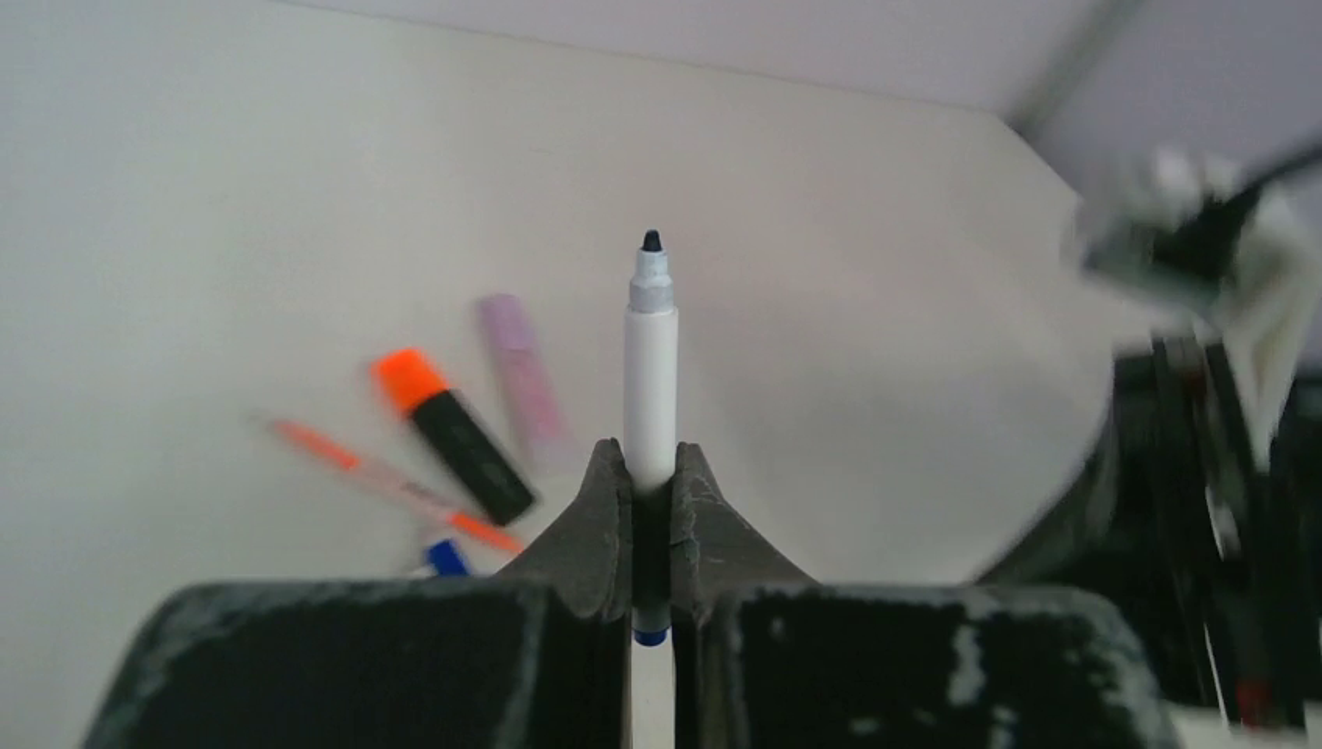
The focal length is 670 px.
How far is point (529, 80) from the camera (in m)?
0.572
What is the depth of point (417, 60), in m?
0.538
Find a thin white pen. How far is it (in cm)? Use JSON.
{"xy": [649, 315], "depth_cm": 10.4}
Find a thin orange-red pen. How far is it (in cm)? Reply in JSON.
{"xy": [370, 472], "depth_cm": 31.0}
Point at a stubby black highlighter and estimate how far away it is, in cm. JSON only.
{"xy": [420, 390], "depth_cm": 33.0}
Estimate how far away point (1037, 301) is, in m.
0.608
